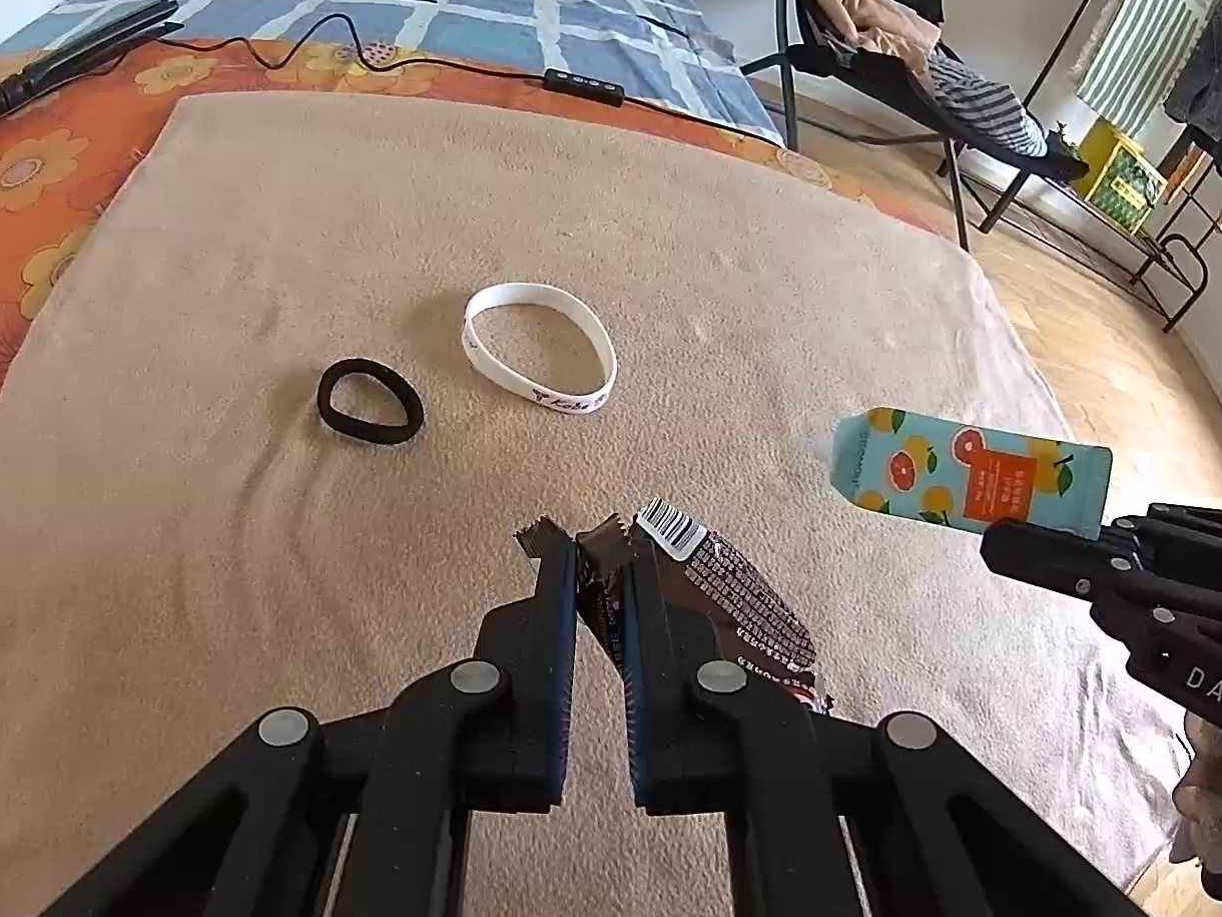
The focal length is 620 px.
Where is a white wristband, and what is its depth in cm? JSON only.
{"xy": [505, 294], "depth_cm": 26.9}
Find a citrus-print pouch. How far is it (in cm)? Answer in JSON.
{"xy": [894, 461], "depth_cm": 19.2}
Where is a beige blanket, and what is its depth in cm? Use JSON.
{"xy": [166, 561], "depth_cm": 16.0}
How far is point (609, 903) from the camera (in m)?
0.139
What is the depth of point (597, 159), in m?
0.365
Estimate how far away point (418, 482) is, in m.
0.208
